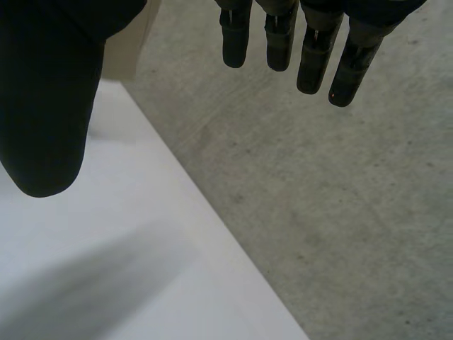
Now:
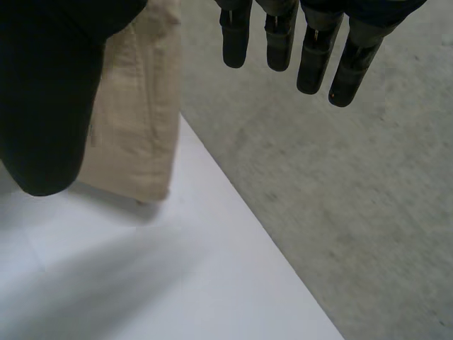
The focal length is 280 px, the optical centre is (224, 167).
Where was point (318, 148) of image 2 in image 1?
[284, 146]
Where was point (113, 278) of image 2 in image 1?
[40, 299]
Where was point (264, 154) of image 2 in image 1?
[229, 153]
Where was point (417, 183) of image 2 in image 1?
[383, 181]
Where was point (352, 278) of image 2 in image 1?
[320, 281]
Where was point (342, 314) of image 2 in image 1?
[310, 318]
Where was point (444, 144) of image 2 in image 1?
[408, 142]
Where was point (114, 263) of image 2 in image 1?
[43, 281]
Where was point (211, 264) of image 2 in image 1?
[169, 274]
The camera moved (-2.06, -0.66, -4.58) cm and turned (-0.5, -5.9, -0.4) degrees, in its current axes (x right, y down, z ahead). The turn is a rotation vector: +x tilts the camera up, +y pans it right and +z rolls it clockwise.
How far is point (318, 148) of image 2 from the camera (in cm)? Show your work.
Match in image 1: (284, 146)
Lens distortion: small
Corrected for the turn = (284, 146) rotated by (0.5, 5.9, 0.4) degrees = (315, 143)
Parallax in y = 143 − 148 = -5 px, too small to triangulate
Depth ≈ 68.4 cm
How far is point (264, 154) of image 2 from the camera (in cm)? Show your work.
Match in image 1: (229, 153)
Lens distortion: small
Corrected for the turn = (229, 153) rotated by (0.5, 5.9, 0.4) degrees = (258, 151)
Parallax in x = 258 − 264 = -6 px, too small to triangulate
Depth ≈ 74.8 cm
